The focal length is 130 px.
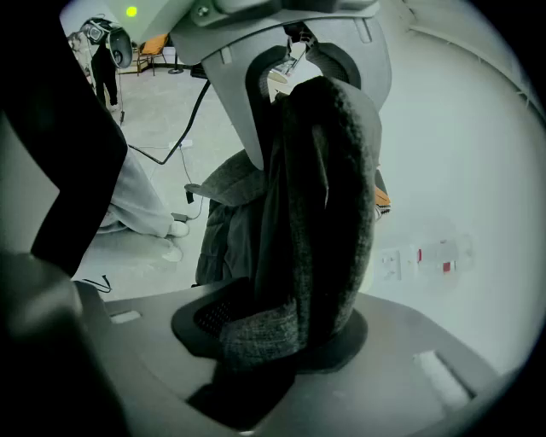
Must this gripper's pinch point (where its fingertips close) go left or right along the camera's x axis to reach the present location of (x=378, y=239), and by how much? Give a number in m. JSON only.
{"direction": "right", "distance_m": 1.183}

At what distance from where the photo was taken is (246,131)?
3.20 inches

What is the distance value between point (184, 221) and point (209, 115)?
125.4cm

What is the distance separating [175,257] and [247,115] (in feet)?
3.29

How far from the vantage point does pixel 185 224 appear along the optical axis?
0.89 meters

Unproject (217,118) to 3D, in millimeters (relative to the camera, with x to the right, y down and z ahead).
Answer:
(-653, -1134, 1235)

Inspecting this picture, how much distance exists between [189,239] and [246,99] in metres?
1.05

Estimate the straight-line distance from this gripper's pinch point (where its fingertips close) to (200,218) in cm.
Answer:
102.0

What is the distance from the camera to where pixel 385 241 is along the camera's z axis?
3.666 feet

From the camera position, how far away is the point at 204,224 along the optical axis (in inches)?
37.47

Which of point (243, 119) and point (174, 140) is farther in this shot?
point (174, 140)

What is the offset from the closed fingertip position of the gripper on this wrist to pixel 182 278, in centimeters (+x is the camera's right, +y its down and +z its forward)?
(-64.6, 40.5, 65.5)

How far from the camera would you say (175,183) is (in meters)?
0.94

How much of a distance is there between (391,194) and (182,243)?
2.08 meters

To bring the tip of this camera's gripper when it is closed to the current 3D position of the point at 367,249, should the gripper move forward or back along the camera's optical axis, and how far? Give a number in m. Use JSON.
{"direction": "back", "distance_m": 0.055}

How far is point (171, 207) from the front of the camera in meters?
0.88

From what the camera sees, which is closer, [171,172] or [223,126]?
[171,172]

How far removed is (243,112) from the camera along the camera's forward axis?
71 millimetres

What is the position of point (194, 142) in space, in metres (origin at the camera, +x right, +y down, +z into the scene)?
(-0.769, -0.719, 1.061)

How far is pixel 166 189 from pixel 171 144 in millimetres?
470

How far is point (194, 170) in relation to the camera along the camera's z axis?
101.0 centimetres

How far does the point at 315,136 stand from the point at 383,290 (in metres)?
1.37

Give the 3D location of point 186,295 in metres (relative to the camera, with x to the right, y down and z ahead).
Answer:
(-0.053, 0.050, 0.063)

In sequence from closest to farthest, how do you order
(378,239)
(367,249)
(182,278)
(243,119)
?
(367,249), (243,119), (182,278), (378,239)

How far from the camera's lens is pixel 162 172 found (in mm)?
905

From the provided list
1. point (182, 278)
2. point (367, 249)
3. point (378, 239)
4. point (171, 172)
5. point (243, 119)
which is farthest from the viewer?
point (378, 239)
